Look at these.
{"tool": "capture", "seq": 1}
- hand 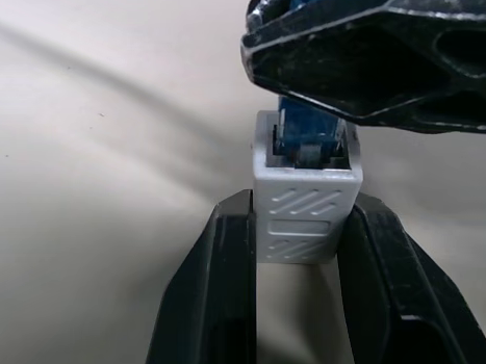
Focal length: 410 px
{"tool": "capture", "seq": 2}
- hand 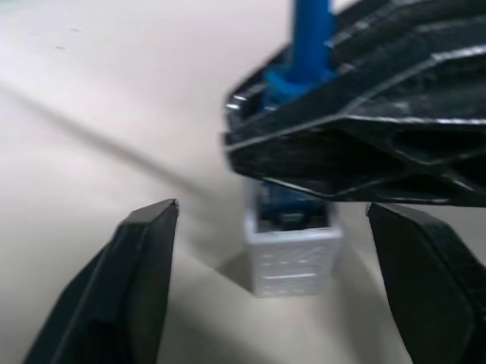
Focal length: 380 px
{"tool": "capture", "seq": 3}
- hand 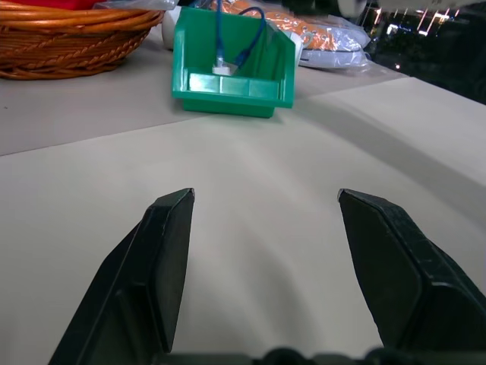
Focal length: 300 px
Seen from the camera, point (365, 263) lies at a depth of 0.083 metres.
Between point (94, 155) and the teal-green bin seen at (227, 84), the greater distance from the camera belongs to the teal-green bin seen at (227, 84).
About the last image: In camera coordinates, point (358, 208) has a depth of 0.090 metres.
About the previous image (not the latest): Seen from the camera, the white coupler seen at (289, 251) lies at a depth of 0.088 metres.
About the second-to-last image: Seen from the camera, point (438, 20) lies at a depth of 0.065 metres.
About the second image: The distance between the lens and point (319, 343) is 0.095 metres.
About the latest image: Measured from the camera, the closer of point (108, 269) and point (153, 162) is point (108, 269).
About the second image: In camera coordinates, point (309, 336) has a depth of 0.096 metres.
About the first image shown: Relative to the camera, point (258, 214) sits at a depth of 0.085 metres.
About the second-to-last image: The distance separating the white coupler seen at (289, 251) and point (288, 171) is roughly 0.025 metres.
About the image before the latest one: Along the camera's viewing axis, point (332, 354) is 0.093 metres out.
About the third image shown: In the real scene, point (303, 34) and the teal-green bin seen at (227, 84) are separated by 0.255 metres, point to point.
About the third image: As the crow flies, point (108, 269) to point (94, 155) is 0.193 metres.
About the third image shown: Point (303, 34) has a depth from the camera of 0.476 metres.
